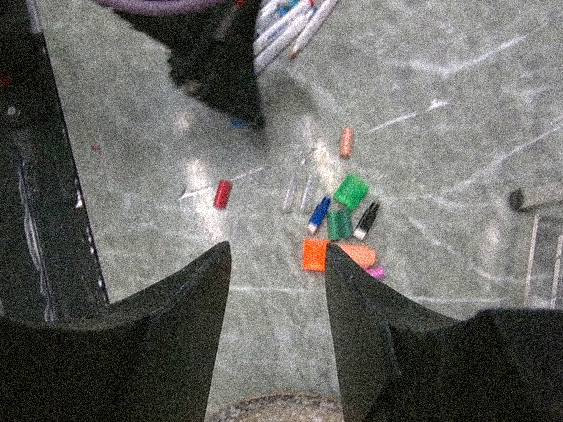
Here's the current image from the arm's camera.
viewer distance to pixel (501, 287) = 0.349 metres
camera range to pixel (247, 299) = 0.370 metres
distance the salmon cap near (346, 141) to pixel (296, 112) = 0.068 metres
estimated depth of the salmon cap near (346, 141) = 0.373 metres
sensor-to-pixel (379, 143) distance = 0.380 metres
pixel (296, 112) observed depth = 0.393 metres
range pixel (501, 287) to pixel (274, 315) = 0.234 metres
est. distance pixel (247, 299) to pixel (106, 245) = 0.174 metres
